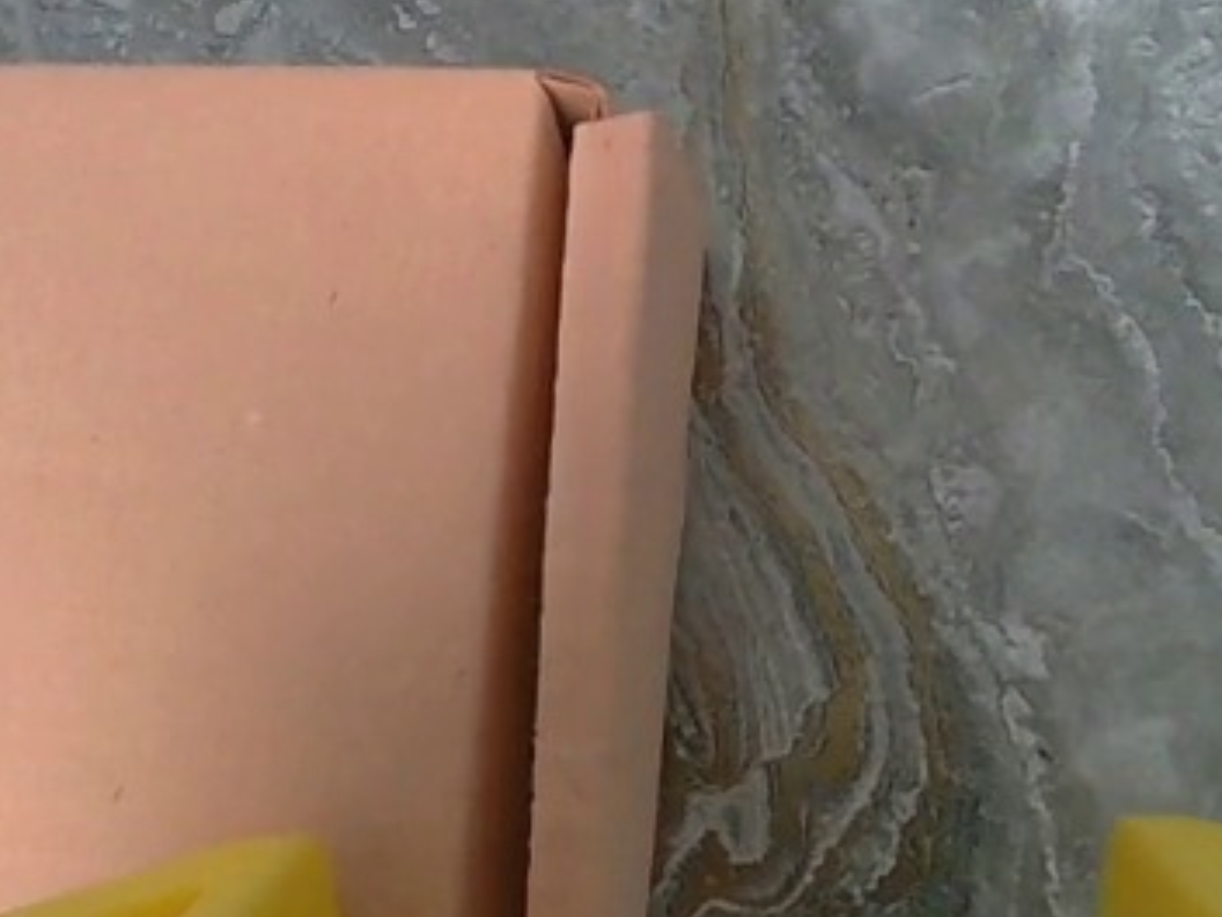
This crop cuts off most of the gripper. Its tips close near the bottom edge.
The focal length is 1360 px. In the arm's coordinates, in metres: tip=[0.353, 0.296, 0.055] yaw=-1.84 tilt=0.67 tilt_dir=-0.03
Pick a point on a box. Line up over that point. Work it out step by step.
Box: at (123, 470)
Spot straight below the gripper: (789, 826)
Gap right in the picture ≈ -0.045 m
Gap up in the picture ≈ 0.030 m
Picture right, in the arm's axes = (cos(yaw), sin(yaw)) = (cos(-1.84), sin(-1.84)) = (-0.266, -0.964)
Picture up, in the arm's axes = (-sin(yaw), cos(yaw)) = (0.964, -0.266)
Move = gap right * picture right + gap up * picture up = -0.045 * (-0.266, -0.964) + 0.030 * (0.964, -0.266) = (0.041, 0.035) m
Target = tip + move = (0.353, 0.296) + (0.041, 0.035) = (0.394, 0.331) m
Distance to move = sqrt(0.041^2 + 0.035^2) = 0.054 m
Lined up before moving (within 0.02 m)? 0.054 >= 0.02, so no
